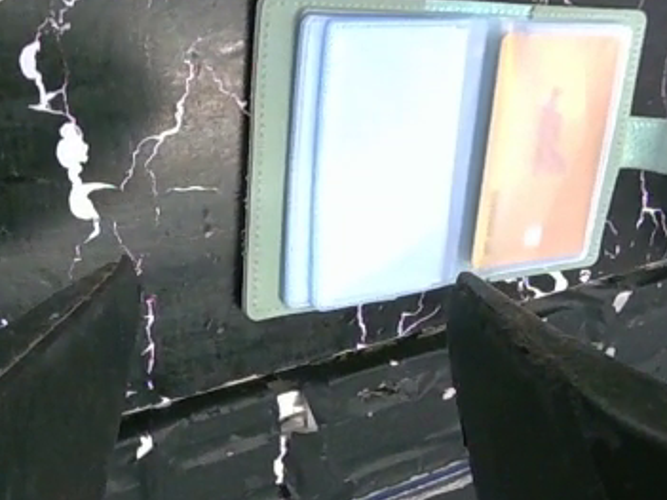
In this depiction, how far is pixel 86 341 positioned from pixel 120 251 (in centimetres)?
10.9

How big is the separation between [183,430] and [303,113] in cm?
11.8

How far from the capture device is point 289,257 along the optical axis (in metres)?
0.241

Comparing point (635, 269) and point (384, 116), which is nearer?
point (384, 116)

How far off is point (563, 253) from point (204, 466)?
0.522ft

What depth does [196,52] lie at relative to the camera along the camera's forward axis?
0.208m

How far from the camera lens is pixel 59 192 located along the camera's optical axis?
205 mm

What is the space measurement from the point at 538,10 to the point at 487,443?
182mm

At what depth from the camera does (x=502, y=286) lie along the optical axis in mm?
304

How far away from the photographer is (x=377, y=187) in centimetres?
24.4

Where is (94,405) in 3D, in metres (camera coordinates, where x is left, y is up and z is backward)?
(0.039, -0.025, -0.121)

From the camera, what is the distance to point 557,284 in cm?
32.1

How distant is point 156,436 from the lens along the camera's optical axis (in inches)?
10.06

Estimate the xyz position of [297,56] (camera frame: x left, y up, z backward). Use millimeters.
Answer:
(11, 57, -217)

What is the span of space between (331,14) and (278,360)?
0.391 ft

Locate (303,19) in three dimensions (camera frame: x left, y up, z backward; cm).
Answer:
(0.9, 6.7, -21.2)

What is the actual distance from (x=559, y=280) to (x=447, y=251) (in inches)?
3.01

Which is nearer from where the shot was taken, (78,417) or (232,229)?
(78,417)

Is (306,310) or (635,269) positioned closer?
(306,310)

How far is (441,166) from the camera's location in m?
0.254

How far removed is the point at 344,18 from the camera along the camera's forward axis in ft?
0.715

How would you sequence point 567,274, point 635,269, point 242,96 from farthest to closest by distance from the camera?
1. point 635,269
2. point 567,274
3. point 242,96

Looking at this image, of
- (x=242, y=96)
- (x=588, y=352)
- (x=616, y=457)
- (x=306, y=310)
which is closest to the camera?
(x=616, y=457)
